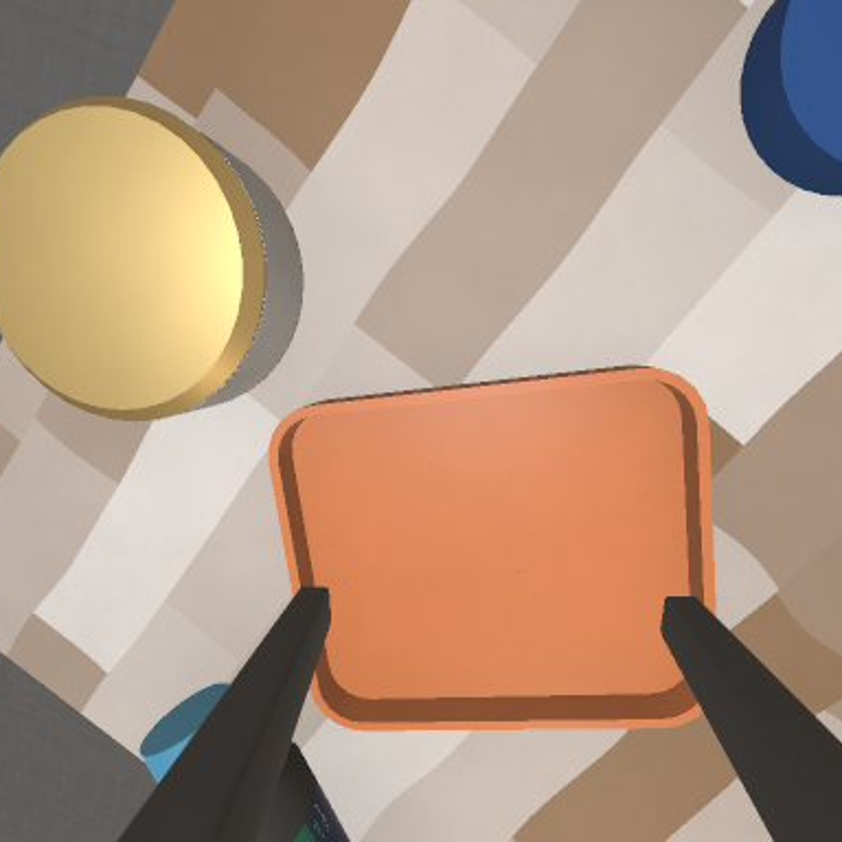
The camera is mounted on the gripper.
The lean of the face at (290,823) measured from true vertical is 19°.
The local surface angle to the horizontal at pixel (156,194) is 0°.
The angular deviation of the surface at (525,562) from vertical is 90°.
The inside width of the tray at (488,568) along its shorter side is 0.11 m.
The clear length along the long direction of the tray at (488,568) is 0.12 m.
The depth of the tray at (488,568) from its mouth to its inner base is 0.01 m.
